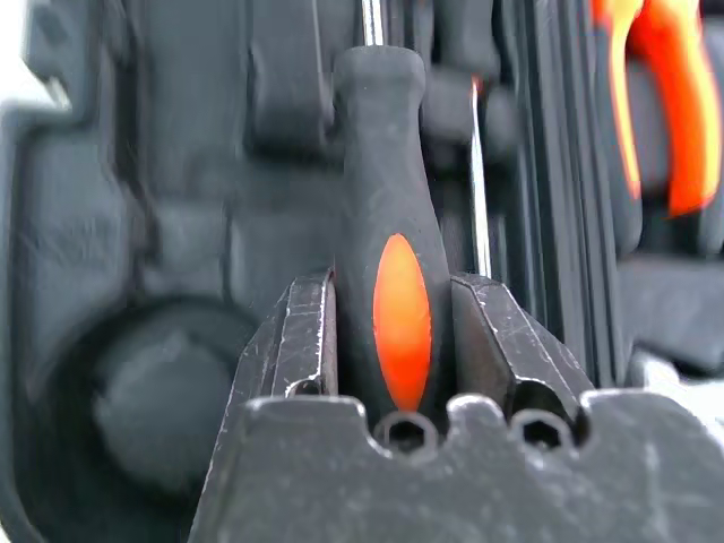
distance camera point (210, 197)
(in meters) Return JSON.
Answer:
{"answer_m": 0.111}
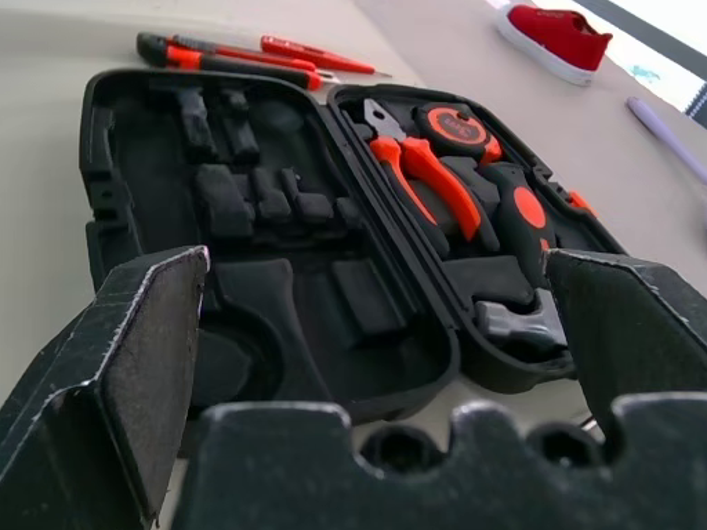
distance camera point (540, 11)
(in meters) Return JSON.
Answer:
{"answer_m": 0.649}
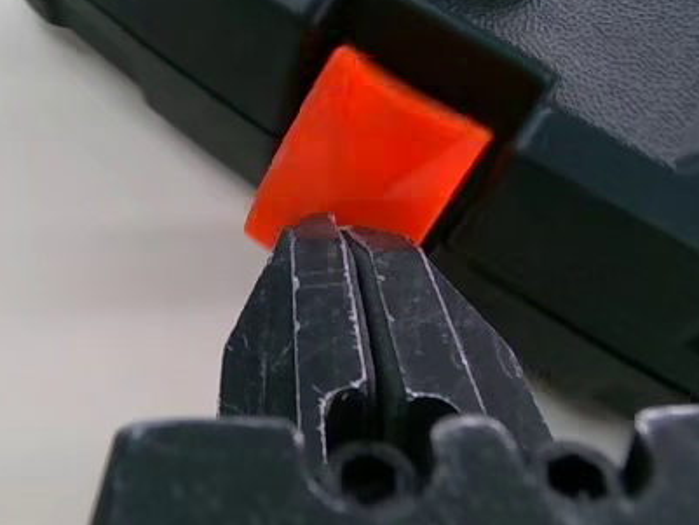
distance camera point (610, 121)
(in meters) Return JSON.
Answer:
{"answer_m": 0.105}
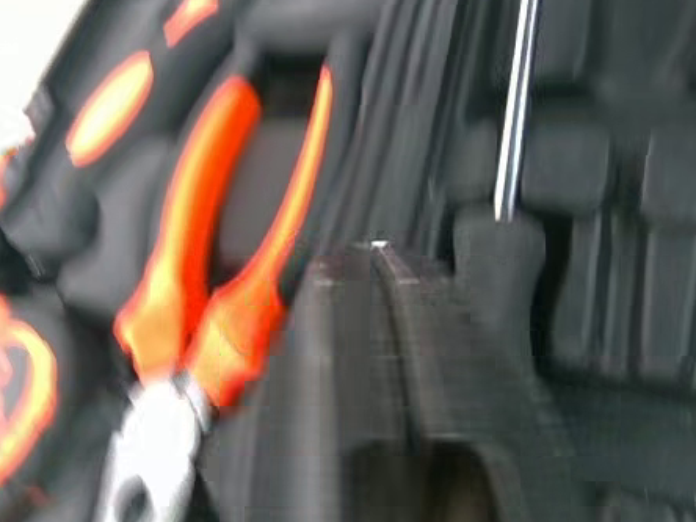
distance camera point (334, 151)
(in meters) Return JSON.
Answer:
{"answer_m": 0.151}
